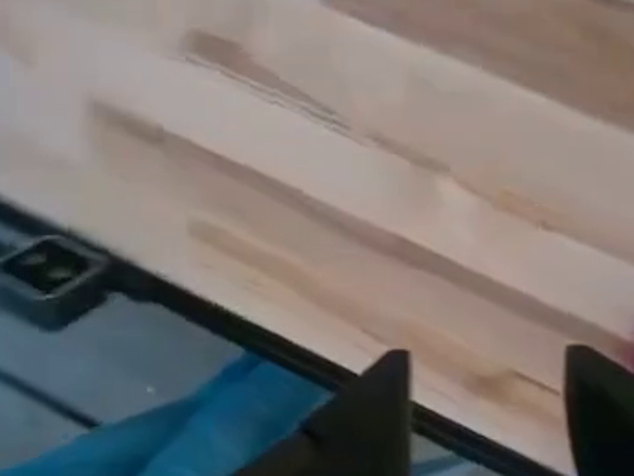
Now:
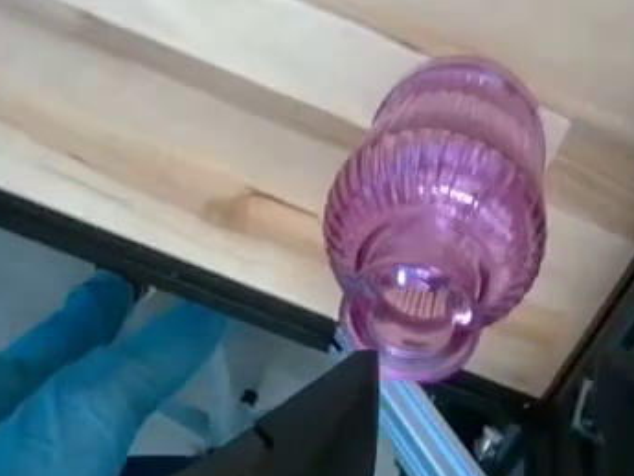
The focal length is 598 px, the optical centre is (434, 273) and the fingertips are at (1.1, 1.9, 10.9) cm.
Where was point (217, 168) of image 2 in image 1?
[488, 354]
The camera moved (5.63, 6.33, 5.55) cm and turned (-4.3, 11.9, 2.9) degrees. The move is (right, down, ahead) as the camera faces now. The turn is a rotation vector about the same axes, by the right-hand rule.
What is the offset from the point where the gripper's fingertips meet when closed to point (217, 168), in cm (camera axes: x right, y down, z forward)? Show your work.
Same point in image 1: (488, 354)
Lens distortion: small
With the camera's turn undone = (488, 354) rotated by (4.3, -11.9, -2.9) degrees = (366, 309)
Disparity in x = 366 - 217 = 149 px
Pixels from centre = 366 - 434 = -68 px
Depth = (focal length * move right - pixels from centre * move ahead) / disparity = (598 * 5.63 - (-68) * 5.55) / 149 = (3366.74 - (-377.4)) / 149 = 3744.14 / 149 = 25.1 cm
Right of the camera = (x - centre x) * depth / focal length = (217 - 434) * 25.1 / 598 = -9.1 cm
Down from the camera = (y - centre y) * depth / focal length = (168 - 273) * 25.1 / 598 = -4.4 cm
From the fingertips = (right, down, depth) - fingertips = (-9.1, -4.4, 25.1) - (1.1, 1.9, 10.9) = (-10.2, -6.3, 14.2) cm
Between the fingers? no
